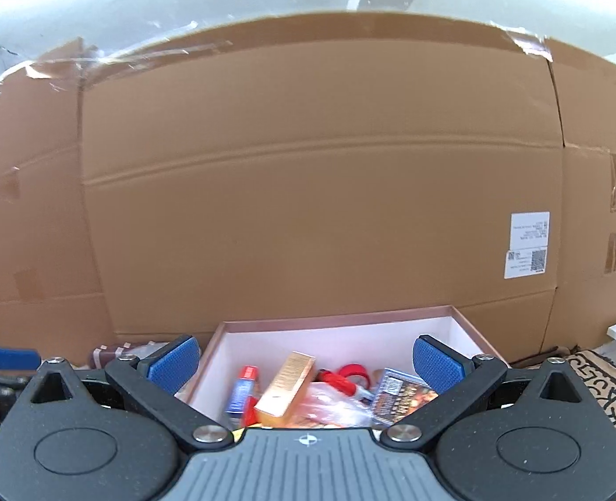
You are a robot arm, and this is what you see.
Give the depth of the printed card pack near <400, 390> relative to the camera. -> 31.3 cm, roughly.
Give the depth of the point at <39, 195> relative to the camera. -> 37.2 cm, roughly.
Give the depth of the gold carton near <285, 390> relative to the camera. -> 29.3 cm, roughly.
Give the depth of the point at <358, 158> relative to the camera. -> 36.7 cm, roughly.
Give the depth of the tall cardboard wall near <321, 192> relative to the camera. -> 37.6 cm, roughly.
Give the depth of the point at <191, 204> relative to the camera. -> 37.9 cm, roughly.
